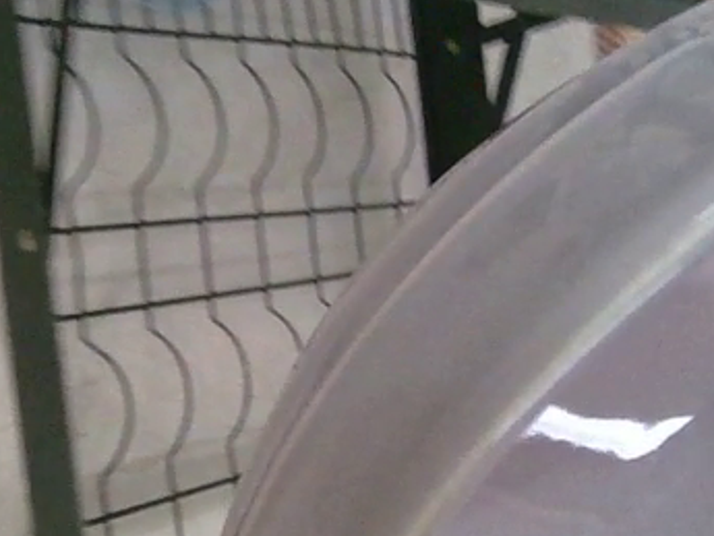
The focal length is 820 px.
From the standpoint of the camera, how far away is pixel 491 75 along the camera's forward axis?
0.509 metres

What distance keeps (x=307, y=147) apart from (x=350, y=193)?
4.1 cm

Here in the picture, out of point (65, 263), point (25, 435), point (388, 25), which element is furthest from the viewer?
point (388, 25)

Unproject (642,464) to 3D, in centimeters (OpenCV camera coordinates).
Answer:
(4.6, 3.2, 13.7)

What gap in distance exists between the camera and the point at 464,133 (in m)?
0.497

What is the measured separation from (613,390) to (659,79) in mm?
70

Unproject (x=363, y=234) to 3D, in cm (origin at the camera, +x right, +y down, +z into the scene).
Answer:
(0.2, -2.0, 50.2)

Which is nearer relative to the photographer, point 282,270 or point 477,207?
point 477,207

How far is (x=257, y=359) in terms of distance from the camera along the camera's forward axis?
435 mm

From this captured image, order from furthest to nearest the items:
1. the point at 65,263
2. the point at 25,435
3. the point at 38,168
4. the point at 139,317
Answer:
the point at 139,317, the point at 65,263, the point at 25,435, the point at 38,168

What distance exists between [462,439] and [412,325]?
11 millimetres

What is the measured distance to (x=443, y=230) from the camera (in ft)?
0.219

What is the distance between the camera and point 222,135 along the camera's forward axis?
16.88 inches

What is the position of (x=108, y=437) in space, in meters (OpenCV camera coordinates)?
(-0.117, 0.080, 0.368)

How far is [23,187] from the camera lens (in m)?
0.292

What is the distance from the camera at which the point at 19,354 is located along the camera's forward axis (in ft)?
1.000

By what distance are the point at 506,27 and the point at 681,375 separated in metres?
0.396

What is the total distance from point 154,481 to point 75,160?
0.521 feet

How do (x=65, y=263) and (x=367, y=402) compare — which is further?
(x=65, y=263)

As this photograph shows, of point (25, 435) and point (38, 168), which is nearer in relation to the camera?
point (38, 168)

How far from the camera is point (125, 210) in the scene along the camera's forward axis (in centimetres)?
38.5

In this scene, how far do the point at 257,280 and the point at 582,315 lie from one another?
39.3cm

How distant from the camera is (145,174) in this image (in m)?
0.393
